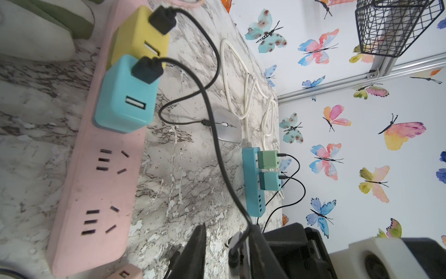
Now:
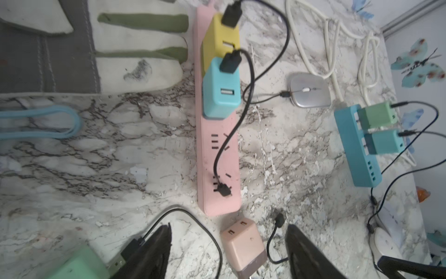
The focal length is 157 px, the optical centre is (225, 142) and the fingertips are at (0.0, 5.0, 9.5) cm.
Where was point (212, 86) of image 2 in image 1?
[113, 88]
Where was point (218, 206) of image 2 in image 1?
[83, 258]
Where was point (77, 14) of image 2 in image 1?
out of view
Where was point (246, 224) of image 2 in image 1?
[129, 274]
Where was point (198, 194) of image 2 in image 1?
[50, 237]
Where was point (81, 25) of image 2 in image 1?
out of view
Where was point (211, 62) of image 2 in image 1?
[121, 58]
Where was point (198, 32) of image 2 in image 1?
[116, 14]
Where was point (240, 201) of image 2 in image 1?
[125, 244]
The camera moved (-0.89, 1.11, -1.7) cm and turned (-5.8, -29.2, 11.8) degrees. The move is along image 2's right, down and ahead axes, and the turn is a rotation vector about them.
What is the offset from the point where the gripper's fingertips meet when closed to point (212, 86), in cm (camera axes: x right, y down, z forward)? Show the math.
In image 1: (113, 88)
Lens distortion: small
Without the rotation = (113, 88) rotated by (5.8, 29.2, -11.8) degrees = (198, 95)
Disparity in x = 198 − 212 = -14 px
Pixels from centre = 198 − 225 = -27 px
Depth = (focal length × move right − pixels from centre × move ahead) / disparity = (157 × (-0.89) − (-27) × (-1.7)) / (-14) = (-139.73 − 45.9) / (-14) = -185.63 / (-14) = 13.3 cm
Right of the camera ≈ -1.1 cm
Down from the camera ≈ -4.4 cm
From the fingertips = (right, down, depth) − fingertips = (-1.1, -4.4, 13.3) − (0.0, 5.0, 9.5) = (-1.1, -9.4, 3.8) cm
Between the fingers? no
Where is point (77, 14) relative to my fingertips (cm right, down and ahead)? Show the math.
In image 1: out of view, so can't triangulate
Estimated depth ≈ 14.8 cm
Right of the camera ≈ -14.0 cm
Down from the camera ≈ -11.3 cm
From the fingertips = (right, down, depth) − fingertips = (-14.0, -11.3, 14.8) − (0.0, 5.0, 9.5) = (-14.0, -16.3, 5.3) cm
Between the fingers? no
